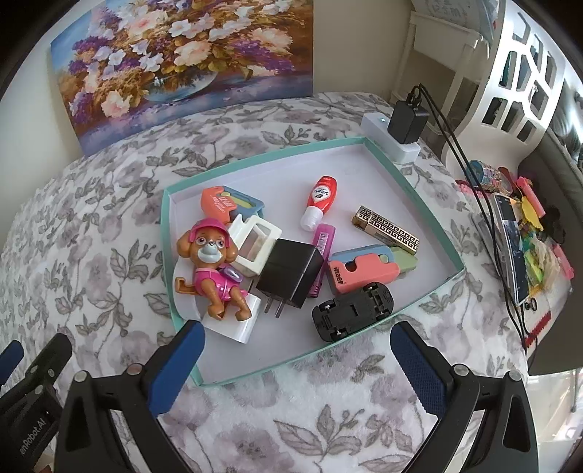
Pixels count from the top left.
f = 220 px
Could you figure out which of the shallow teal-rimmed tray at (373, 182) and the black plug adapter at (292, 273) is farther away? The shallow teal-rimmed tray
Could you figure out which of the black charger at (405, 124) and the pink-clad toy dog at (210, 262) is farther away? The black charger
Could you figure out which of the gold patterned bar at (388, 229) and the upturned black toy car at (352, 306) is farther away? The gold patterned bar
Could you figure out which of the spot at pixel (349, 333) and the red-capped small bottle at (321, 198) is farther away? The red-capped small bottle at (321, 198)
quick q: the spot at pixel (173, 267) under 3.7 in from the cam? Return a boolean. False
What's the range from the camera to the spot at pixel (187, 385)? 172 mm
